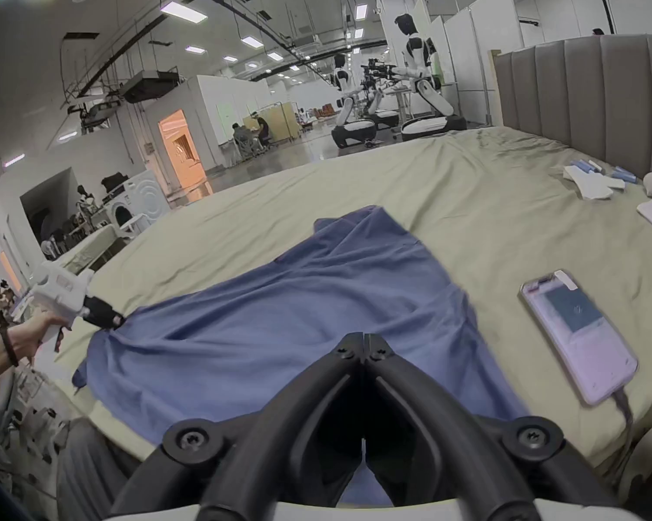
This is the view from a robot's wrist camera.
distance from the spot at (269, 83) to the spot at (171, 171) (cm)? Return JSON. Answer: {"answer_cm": 430.7}
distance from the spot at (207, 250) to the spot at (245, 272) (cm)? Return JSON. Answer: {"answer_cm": 25.2}
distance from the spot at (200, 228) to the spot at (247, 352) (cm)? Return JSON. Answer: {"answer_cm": 61.5}
